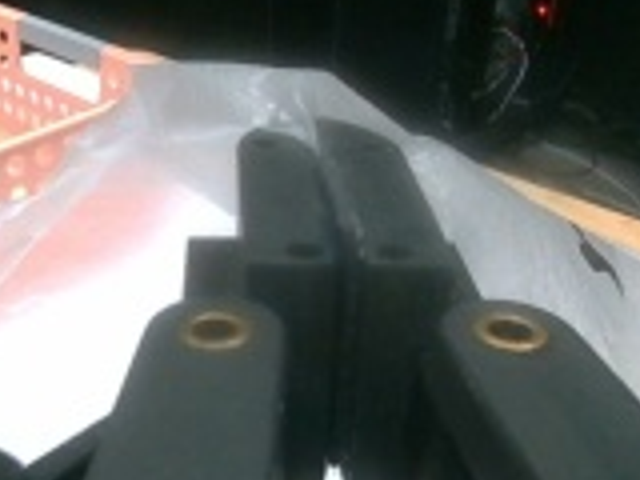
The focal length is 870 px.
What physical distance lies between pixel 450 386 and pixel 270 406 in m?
0.02

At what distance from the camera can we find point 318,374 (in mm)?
84

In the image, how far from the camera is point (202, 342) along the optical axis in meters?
0.07

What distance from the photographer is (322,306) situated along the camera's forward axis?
0.271 feet

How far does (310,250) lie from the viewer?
84 mm

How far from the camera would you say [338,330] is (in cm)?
8.4

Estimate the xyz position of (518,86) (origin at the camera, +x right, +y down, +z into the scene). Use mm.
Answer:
(452, -357, 2029)

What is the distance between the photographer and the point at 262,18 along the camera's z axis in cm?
153.0

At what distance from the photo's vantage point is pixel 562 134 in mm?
2090

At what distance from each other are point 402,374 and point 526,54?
202.1 centimetres

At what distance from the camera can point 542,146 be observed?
6.886 ft

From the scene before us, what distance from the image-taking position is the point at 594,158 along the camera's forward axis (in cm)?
203.9

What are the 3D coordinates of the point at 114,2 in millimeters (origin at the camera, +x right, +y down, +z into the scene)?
(-371, -428, 1511)

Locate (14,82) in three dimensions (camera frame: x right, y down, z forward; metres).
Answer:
(-0.188, -0.097, 0.515)

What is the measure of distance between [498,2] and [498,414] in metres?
1.97
